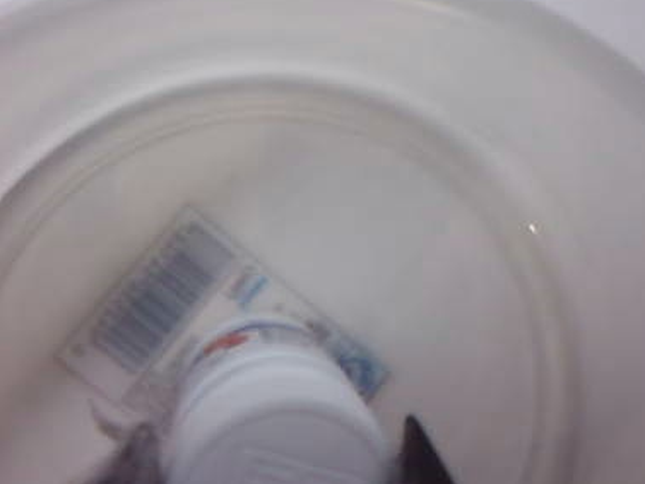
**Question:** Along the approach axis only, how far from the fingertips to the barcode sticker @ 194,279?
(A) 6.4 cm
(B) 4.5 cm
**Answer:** A

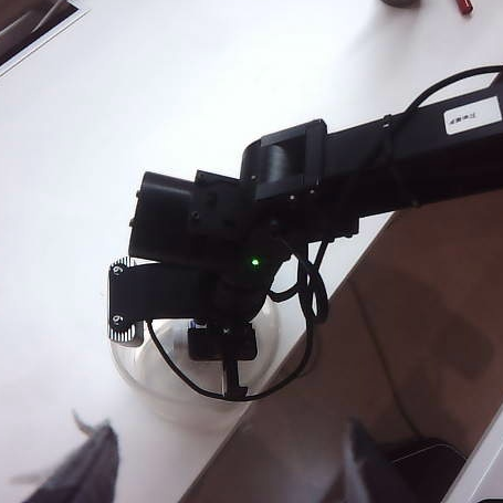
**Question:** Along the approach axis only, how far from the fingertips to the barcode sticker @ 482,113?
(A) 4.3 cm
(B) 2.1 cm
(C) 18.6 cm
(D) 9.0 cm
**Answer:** C

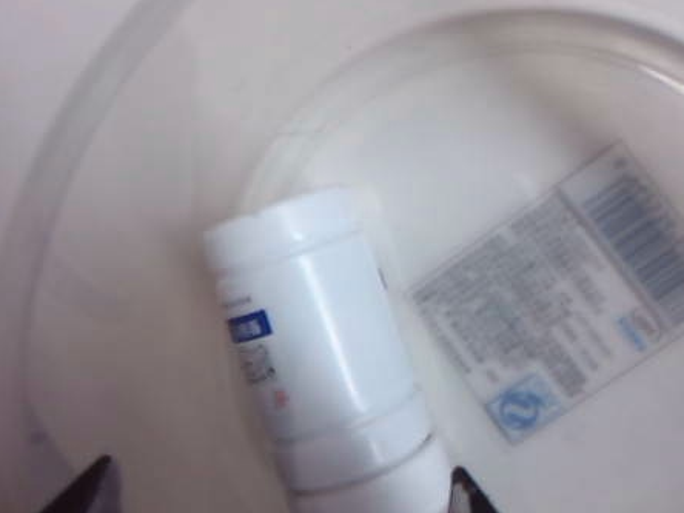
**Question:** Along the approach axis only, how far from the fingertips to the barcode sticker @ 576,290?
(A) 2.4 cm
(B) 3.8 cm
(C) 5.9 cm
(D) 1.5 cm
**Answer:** C

